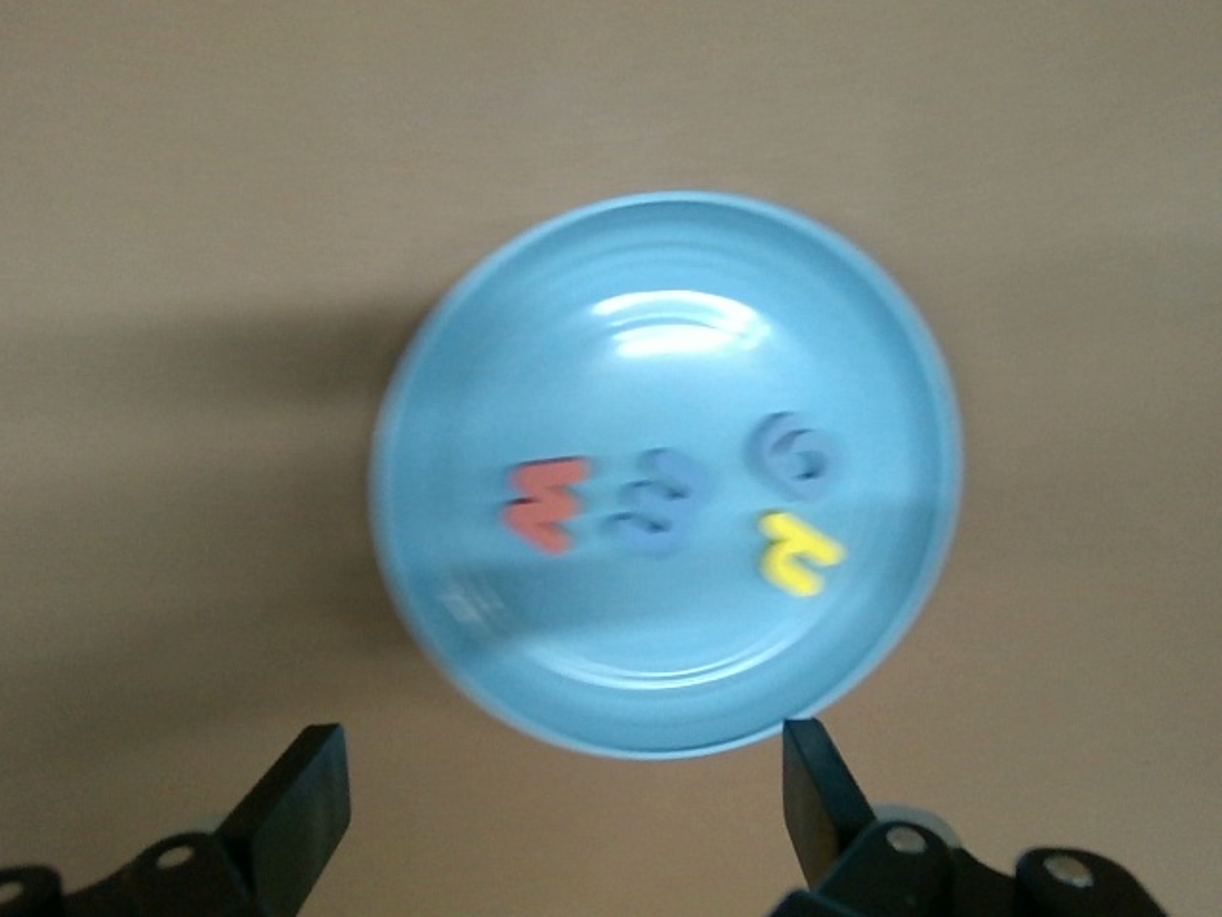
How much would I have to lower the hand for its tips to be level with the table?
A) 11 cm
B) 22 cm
A
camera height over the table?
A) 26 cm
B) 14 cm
A
